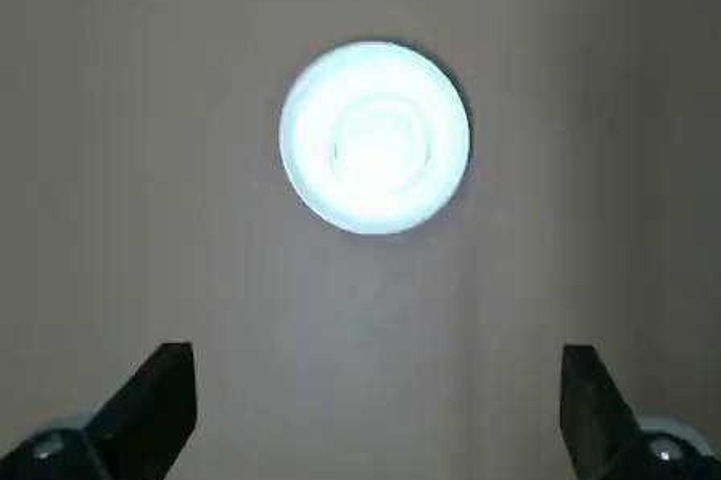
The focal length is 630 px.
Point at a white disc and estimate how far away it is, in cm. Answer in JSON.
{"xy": [374, 123], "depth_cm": 62.1}
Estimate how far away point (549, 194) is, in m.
0.62
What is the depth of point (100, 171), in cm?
65.2
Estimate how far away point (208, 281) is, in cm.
64.9
